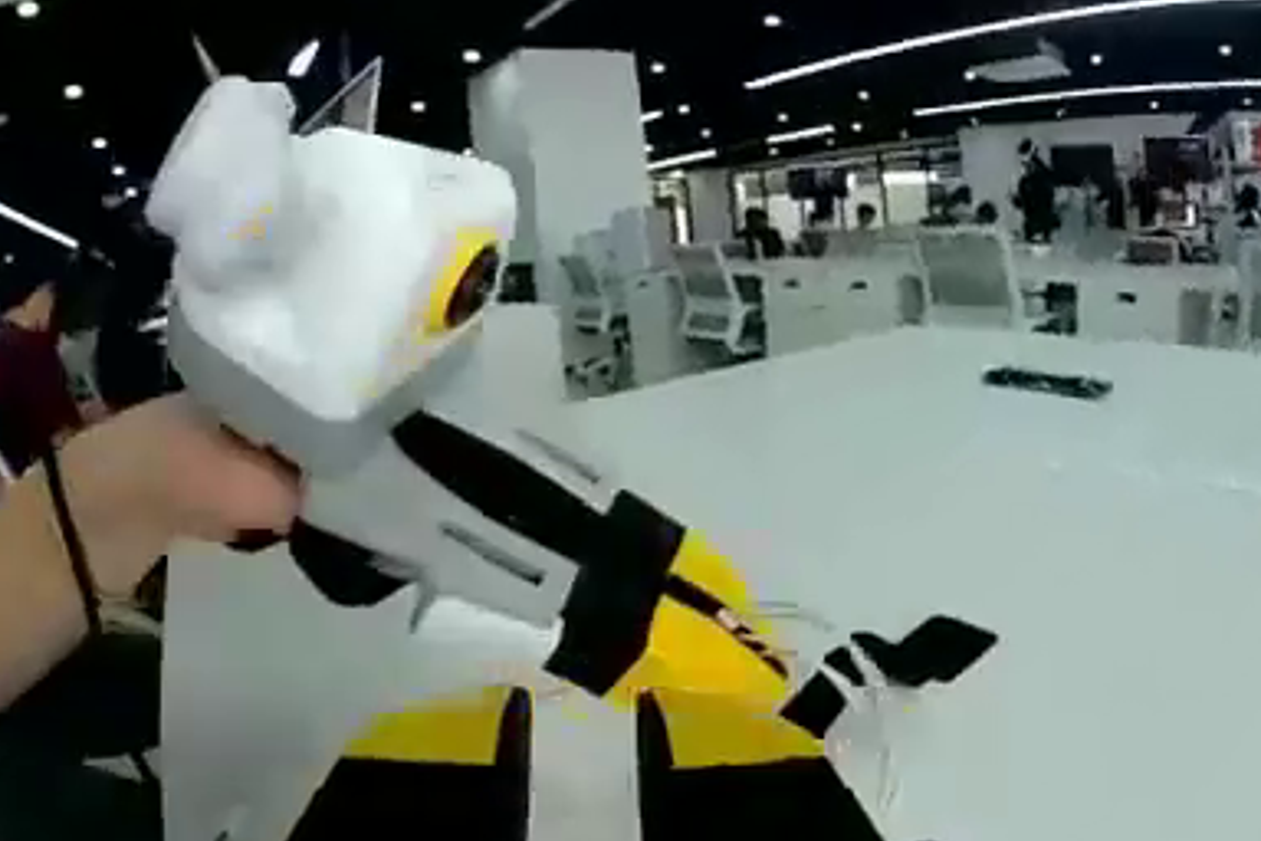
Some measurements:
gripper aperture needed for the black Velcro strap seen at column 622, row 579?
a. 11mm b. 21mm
b

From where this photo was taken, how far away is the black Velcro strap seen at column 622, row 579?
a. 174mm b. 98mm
a

